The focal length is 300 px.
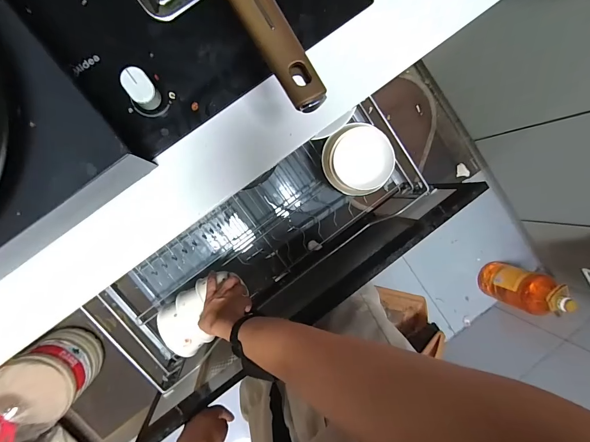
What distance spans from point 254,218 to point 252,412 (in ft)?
1.371

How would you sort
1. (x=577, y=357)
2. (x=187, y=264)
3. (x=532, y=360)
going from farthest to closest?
(x=532, y=360), (x=577, y=357), (x=187, y=264)

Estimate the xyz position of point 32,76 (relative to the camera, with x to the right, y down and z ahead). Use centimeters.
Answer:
(-26.0, -14.3, 30.2)

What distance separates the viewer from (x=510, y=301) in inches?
47.35

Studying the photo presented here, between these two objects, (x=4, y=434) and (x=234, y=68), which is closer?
(x=234, y=68)

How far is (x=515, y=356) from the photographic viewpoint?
1.274m

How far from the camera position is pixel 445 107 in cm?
120.2

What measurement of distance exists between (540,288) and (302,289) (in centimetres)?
97.7

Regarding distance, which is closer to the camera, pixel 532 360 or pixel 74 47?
pixel 74 47

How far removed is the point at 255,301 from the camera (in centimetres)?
72.8

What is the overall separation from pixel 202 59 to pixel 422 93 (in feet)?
3.513

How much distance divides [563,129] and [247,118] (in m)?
0.971

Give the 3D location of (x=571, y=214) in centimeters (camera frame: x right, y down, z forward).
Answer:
(93.0, -2.2, 102.7)

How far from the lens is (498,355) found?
1.332 metres

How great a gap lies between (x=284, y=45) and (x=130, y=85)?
21.4cm

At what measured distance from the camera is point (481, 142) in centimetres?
115.9

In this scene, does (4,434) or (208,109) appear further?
(4,434)

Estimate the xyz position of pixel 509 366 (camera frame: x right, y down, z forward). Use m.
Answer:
(0.916, 0.624, 1.305)

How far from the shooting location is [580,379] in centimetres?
105.8

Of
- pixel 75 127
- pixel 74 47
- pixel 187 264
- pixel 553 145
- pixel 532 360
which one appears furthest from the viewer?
pixel 532 360

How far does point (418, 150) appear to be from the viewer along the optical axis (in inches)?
50.21

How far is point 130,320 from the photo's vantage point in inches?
27.25

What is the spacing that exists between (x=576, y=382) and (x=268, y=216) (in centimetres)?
124.9
